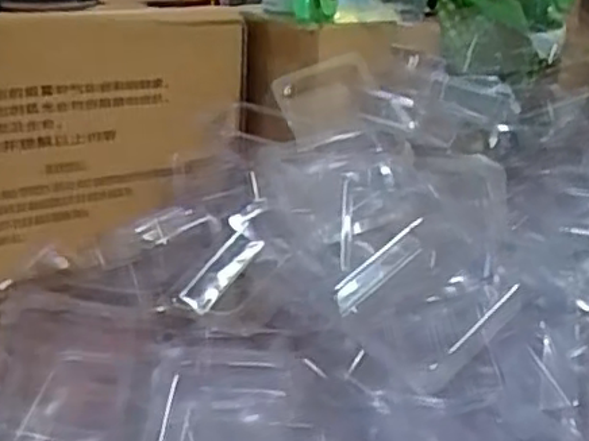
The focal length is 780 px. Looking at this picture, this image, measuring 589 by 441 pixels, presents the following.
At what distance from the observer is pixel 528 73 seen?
61.9 cm

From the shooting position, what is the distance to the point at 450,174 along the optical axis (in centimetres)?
52.6

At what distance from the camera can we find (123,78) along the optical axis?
0.57m

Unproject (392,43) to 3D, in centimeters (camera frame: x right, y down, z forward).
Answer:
(7.5, -13.6, 59.4)

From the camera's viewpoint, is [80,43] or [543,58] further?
[543,58]

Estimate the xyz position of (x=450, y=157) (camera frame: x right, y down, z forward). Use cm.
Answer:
(10.6, -4.3, 53.1)

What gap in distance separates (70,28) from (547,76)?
1.236 feet

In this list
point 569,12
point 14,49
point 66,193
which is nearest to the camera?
point 14,49

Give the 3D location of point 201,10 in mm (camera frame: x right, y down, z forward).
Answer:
(-72, -164, 604)

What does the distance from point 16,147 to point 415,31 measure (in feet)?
1.01

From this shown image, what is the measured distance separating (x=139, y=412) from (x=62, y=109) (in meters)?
0.22

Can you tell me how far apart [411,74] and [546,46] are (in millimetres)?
116

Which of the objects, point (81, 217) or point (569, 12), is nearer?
point (81, 217)

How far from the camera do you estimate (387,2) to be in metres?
0.65

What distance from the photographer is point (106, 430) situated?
458mm

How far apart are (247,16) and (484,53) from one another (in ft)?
0.62

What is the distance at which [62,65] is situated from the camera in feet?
1.77

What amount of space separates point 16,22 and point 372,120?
0.810 feet

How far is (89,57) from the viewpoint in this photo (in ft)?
1.78

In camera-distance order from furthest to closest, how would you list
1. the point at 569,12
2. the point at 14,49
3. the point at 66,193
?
the point at 569,12 > the point at 66,193 > the point at 14,49

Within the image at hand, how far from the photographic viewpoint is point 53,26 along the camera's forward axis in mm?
528

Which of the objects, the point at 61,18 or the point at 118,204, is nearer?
the point at 61,18

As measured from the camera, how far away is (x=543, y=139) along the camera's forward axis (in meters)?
0.60
